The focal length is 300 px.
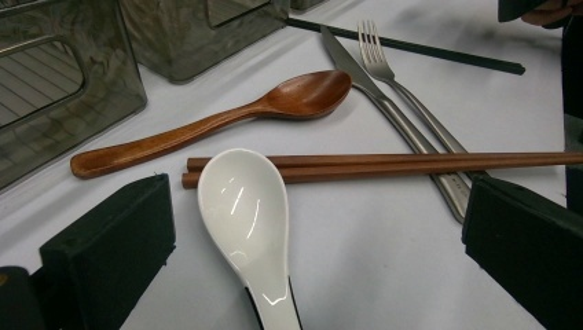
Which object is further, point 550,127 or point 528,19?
point 528,19

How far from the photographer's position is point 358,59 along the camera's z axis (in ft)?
0.909

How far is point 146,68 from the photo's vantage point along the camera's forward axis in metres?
0.231

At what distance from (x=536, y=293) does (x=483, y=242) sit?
0.051 ft

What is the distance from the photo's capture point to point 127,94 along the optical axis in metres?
0.184

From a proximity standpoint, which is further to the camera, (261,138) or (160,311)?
(261,138)

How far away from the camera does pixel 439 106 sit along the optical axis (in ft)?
0.794

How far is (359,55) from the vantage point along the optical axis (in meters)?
0.283

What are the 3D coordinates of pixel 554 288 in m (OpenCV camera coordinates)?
(0.055, 0.026, 0.062)

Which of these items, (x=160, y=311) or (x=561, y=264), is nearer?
(x=561, y=264)

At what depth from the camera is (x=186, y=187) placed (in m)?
0.161

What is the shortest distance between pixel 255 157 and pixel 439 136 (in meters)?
0.136

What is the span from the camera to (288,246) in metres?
0.138

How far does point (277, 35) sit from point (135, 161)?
0.188 meters

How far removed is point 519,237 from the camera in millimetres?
69

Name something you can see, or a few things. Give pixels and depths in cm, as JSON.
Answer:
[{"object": "white ceramic spoon", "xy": [244, 212], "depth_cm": 14.4}]

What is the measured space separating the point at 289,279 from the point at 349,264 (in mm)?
33

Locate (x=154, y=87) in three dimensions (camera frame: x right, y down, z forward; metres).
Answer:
(-0.100, -0.057, 0.217)
